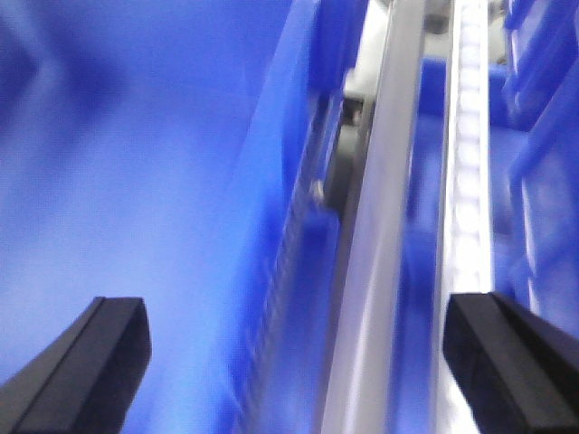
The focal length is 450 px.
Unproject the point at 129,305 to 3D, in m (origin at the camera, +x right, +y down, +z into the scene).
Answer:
(-0.037, 0.024, 0.106)

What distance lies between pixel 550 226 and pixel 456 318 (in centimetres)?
36.6

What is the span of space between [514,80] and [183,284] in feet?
1.516

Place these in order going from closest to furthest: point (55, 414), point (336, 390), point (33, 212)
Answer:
point (55, 414) < point (336, 390) < point (33, 212)

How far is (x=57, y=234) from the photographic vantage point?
1.242 feet

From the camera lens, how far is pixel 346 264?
0.377 m

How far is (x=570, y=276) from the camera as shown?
353mm

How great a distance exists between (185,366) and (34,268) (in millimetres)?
255

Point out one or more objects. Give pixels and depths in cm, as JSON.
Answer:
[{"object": "bright white strip", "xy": [467, 181], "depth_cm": 41.8}, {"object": "grey metal rail", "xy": [380, 226], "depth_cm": 37.7}, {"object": "blue bin", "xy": [136, 181], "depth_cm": 40.6}]

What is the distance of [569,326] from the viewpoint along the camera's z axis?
1.124 feet

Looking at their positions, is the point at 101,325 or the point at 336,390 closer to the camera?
the point at 101,325

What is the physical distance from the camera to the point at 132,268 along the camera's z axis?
358 mm

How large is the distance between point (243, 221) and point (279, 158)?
68 mm

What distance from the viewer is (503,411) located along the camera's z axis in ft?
0.263

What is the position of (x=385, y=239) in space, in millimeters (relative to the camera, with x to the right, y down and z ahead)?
(80, 30, 369)

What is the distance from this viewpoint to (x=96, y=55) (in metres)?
0.448

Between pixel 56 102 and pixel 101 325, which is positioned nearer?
pixel 101 325

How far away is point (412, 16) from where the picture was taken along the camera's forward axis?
0.536 meters
